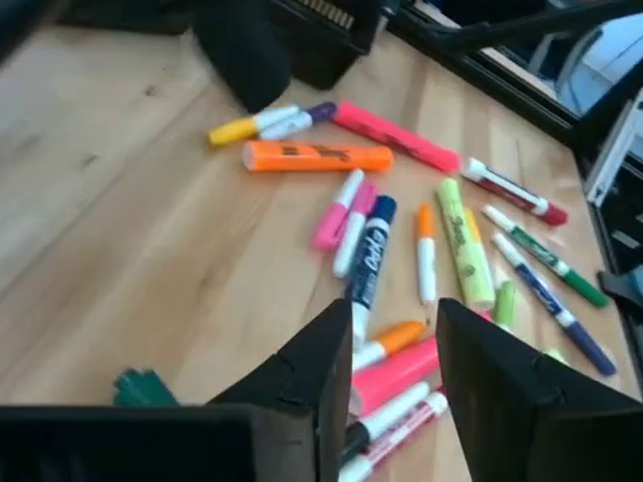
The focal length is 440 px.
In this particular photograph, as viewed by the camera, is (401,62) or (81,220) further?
(401,62)

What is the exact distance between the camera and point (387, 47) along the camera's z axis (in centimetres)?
49.7

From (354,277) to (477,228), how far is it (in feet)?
0.507

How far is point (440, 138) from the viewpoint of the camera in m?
0.419

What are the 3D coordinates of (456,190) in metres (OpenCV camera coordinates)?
(0.111, -0.041, 0.348)

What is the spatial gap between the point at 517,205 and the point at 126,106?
13.27 inches

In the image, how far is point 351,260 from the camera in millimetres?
262

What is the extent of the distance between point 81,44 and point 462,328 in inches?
12.17

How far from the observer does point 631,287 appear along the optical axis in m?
0.388

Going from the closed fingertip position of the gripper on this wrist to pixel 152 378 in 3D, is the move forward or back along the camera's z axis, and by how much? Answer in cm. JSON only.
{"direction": "forward", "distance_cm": 7.5}

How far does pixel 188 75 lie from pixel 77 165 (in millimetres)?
117

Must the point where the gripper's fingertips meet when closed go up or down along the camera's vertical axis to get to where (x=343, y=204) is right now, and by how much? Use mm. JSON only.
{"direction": "up", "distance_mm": 44}

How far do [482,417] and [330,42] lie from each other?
32.4 cm

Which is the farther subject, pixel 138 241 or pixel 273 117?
pixel 273 117

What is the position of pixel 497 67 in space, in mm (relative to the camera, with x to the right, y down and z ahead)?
(232, -229, 554)

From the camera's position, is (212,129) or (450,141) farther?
(450,141)

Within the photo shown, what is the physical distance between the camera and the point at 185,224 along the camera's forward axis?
0.788ft

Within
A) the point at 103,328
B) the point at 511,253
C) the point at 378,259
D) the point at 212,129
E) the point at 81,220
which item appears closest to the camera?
the point at 103,328

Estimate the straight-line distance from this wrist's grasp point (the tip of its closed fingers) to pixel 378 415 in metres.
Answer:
0.115

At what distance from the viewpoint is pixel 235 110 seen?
1.033ft

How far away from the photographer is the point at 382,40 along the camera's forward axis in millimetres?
500

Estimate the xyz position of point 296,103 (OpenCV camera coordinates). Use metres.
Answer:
(-0.019, -0.110, 0.350)

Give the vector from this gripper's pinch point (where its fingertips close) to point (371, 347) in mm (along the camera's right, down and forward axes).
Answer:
(7, 36, 119)

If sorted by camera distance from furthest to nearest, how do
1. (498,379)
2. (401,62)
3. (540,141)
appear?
(540,141), (401,62), (498,379)

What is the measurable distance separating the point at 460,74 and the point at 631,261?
40.4 centimetres

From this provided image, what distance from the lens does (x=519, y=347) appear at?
2.97 inches

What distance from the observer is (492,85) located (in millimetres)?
536
